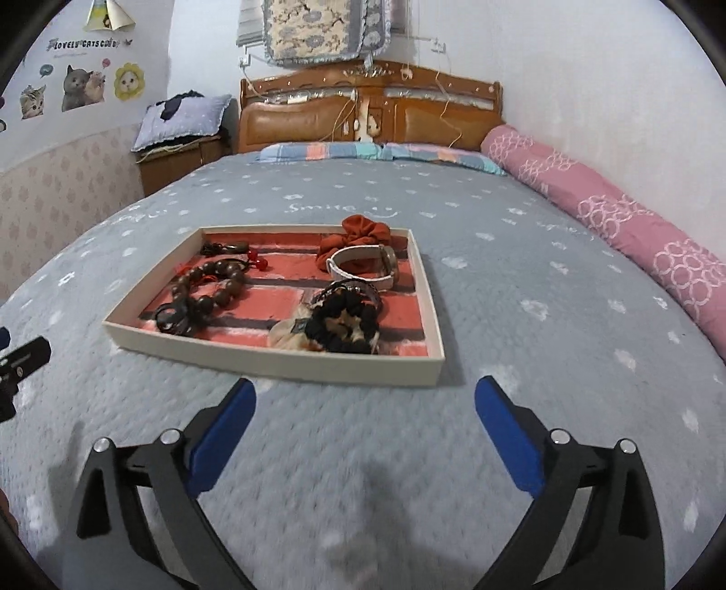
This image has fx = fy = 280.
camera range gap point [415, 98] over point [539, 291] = 109.6 centimeters.
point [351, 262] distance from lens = 32.6 centimeters.
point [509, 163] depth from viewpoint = 114.6 centimeters.
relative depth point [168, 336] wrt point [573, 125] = -61.3 centimeters.
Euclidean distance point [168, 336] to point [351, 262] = 21.4 centimeters.
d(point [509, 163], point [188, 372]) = 148.9 centimeters.
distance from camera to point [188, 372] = 19.9 centimeters.
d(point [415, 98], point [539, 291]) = 166.4 centimeters.
